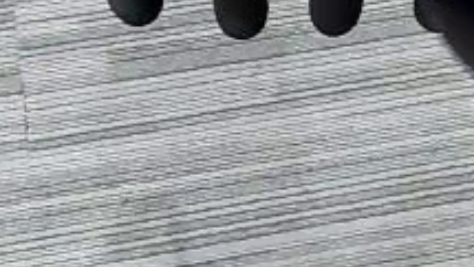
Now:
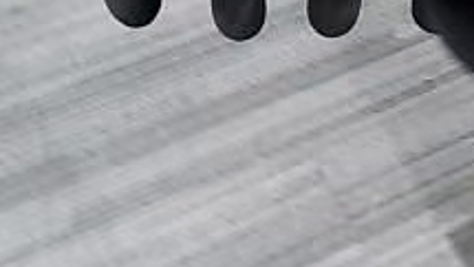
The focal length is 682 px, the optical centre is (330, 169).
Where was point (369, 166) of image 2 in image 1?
out of view
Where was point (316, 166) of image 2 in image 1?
out of view
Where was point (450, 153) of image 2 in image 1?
out of view
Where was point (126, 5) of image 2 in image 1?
on the gripper
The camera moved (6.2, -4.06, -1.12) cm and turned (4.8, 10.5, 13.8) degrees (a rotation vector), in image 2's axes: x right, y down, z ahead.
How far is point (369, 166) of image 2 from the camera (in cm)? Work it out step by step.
Same point in image 1: out of view, so can't triangulate
Estimated depth ≈ 70.0 cm
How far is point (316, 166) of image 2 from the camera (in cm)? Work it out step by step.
Same point in image 1: out of view, so can't triangulate
Estimated depth ≈ 69.1 cm
